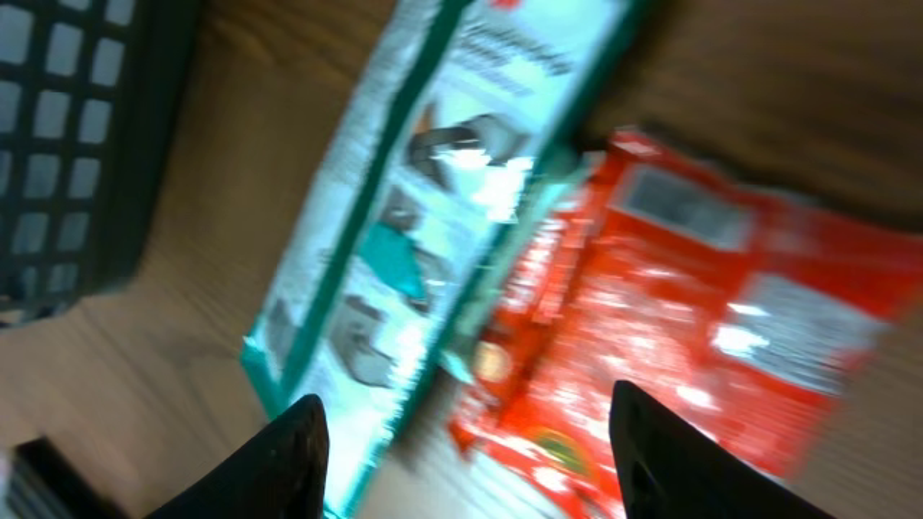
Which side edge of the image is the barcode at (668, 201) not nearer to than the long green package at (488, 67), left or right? left
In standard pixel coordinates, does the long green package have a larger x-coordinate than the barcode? no
